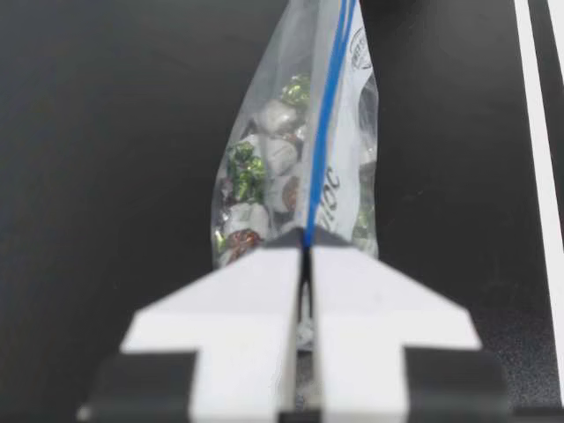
Input: So how far away from us is the spot at pixel (145, 131) in this picture? Roughly is fine. Tell me briefly.
Output: Close to 32 centimeters.
Input: What's the distance from my viewpoint to the spot at pixel (52, 256)? Roughly is fine. Tell me briefly.
Output: Roughly 27 centimeters.
Input: Less than 18 centimeters between the lens and the spot at pixel (499, 101)? Yes or no?
Output: No
Input: For this image, is the spot at pixel (491, 100) less than 90 centimeters away from the camera? Yes or no?
Output: Yes
Input: which is deeper the spot at pixel (512, 144) or the spot at pixel (545, 300)
Answer in a sentence.
Output: That would be the spot at pixel (512, 144).
Input: the depth at the spot at pixel (427, 184)? Roughly is fine. Tell me briefly.
Output: Roughly 32 centimeters.
Input: Please compute the straight-line distance between the spot at pixel (545, 300) and the spot at pixel (491, 100). Roughly is fine. Answer in a sentence.
Output: I get 14 centimeters.
